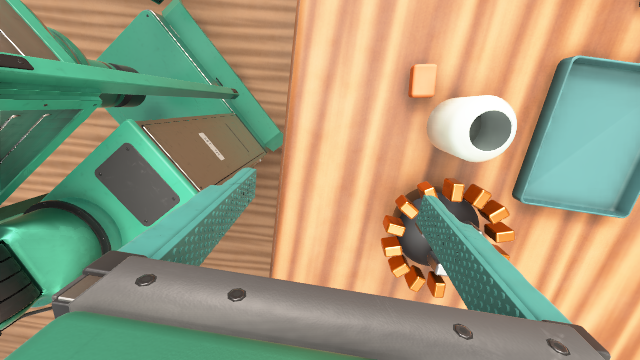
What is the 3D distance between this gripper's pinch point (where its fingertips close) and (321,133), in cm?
17.2

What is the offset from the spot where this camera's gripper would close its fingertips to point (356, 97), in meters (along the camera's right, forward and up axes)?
(0.034, 0.138, 0.120)

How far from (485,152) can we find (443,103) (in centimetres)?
9.1

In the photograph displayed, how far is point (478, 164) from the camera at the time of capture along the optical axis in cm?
35.8

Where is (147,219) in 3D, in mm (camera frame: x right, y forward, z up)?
(-350, 537, -80)

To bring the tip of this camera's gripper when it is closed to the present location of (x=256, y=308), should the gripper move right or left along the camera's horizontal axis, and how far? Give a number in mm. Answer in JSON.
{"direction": "left", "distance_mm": 29}

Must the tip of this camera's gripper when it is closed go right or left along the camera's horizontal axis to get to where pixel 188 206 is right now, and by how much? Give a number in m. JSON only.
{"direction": "left", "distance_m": 0.079}

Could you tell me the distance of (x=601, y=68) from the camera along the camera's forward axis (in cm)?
31.6

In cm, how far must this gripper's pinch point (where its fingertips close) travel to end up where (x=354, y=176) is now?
17.1

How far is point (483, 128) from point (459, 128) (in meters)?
0.092

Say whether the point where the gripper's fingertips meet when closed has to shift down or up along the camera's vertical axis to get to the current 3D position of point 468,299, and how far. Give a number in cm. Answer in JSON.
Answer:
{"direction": "down", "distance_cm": 4.4}

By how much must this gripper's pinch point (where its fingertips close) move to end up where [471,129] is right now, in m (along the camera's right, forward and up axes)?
(0.183, 0.136, 0.078)

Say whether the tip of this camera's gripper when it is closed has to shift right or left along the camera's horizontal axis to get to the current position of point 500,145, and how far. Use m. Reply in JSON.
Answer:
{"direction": "right", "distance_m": 0.185}

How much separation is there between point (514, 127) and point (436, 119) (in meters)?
0.079

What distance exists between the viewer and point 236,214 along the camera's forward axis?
171 mm

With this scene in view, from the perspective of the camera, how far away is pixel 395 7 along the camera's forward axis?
12.44 inches

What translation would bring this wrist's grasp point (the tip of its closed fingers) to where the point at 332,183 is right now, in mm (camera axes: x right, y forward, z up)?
(4, 171, 7)

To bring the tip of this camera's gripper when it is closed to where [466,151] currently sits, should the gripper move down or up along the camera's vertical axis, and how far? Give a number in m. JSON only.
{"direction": "up", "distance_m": 0.042}

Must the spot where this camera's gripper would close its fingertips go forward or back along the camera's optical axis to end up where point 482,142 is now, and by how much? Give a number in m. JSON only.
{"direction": "forward", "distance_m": 0.119}

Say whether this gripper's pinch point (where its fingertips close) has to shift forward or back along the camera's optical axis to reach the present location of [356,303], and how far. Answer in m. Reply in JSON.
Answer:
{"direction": "back", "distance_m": 0.136}
